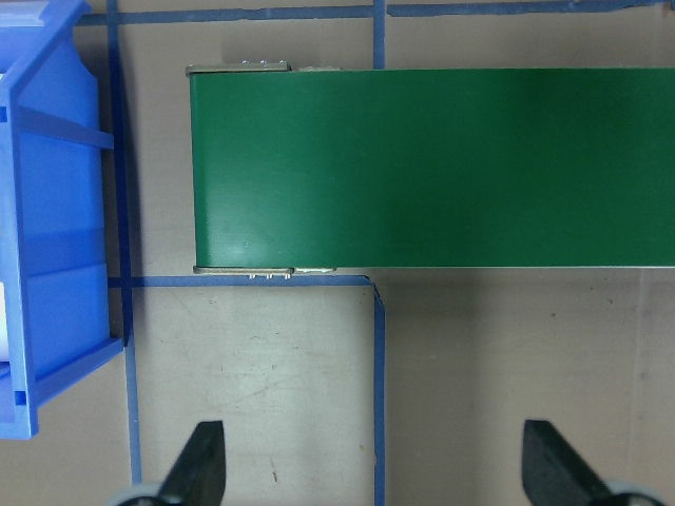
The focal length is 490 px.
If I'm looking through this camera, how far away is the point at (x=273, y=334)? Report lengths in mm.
Around 464 millimeters.
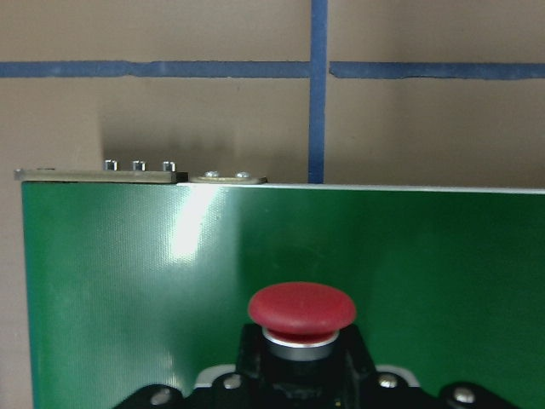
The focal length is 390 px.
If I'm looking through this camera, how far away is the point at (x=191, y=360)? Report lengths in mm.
Around 196 millimeters.
